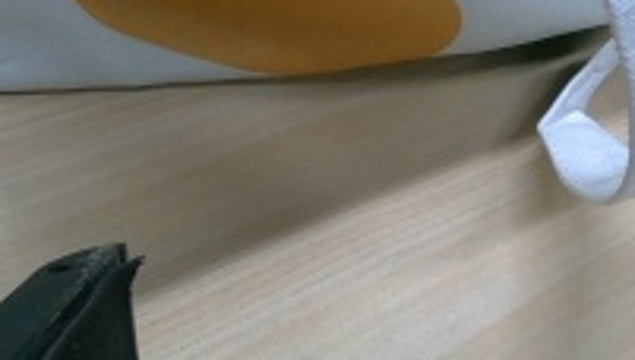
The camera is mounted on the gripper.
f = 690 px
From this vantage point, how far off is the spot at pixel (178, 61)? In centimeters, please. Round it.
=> 19
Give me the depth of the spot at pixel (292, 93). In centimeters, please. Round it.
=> 21
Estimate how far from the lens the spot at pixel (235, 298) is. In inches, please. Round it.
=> 6
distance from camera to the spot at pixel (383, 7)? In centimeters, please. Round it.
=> 18
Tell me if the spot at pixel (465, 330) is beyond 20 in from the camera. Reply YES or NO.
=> NO
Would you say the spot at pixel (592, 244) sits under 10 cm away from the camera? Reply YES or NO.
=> NO
